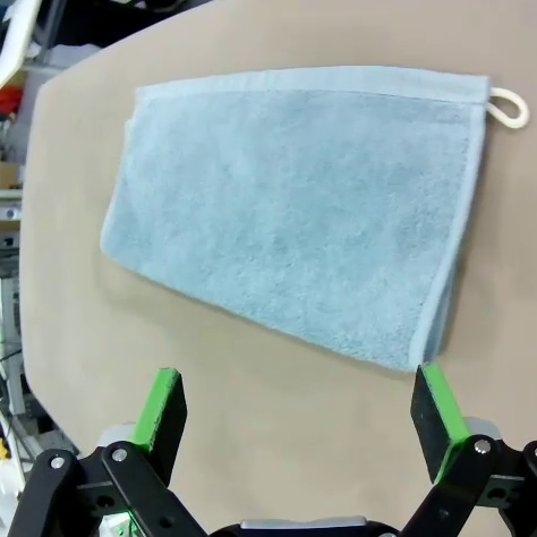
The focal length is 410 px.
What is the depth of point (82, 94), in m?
0.494
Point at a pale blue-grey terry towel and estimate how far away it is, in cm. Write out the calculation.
Pixel: (295, 197)
Opposite edges: (263, 325), (318, 68)
Apparent size = sqrt((318 - 263)^2 + (325 - 68)^2) = 263 px
Real size ≈ 18.4 cm
Distance = focal length * real size / apparent size = 410 * 18.4 / 263 = 28.7 cm
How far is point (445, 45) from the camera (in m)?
0.203
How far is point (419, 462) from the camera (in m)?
0.229
